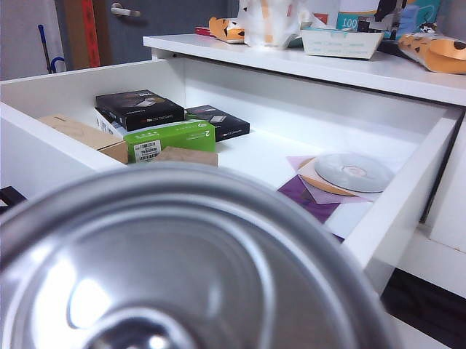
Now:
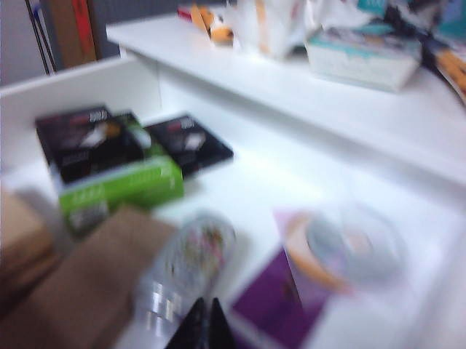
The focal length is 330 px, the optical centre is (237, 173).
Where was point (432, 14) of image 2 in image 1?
[392, 19]
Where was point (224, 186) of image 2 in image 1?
[244, 146]
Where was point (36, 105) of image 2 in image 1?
[96, 86]
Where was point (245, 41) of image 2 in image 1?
[253, 34]
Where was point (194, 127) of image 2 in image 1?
[216, 110]
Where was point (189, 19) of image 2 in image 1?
[207, 31]
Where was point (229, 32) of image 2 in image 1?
[241, 31]
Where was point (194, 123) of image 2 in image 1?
[215, 109]
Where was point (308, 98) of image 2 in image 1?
[308, 61]
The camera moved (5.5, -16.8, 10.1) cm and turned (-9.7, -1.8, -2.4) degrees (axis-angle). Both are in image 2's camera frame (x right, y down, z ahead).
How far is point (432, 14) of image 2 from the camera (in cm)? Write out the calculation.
Match in image 1: (392, 19)
Lens distortion: small
Without the rotation = (392, 19) rotated by (9.7, 1.8, 2.4) degrees = (430, -51)
Shift in y = -51 - 14 = -65 px
Pixels from centre = -51 - 173 = -224 px
Depth = (focal length × move down - pixels from centre × move ahead) / shift = (330 × (-16.8) - (-224) × 10.1) / (-65) = (-5544 - (-2262.4)) / (-65) = -3281.6 / (-65) = 50.5 cm
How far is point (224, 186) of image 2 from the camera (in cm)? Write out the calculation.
Match in image 1: (244, 146)
Lens distortion: small
Without the rotation = (244, 146) rotated by (9.7, 1.8, 2.4) degrees = (257, 89)
Shift in y = 89 - 186 = -97 px
Pixels from centre = 89 - 173 = -84 px
Depth = (focal length × move down - pixels from centre × move ahead) / shift = (330 × (-16.8) - (-84) × 10.1) / (-97) = (-5544 - (-848.4)) / (-97) = -4695.6 / (-97) = 48.4 cm
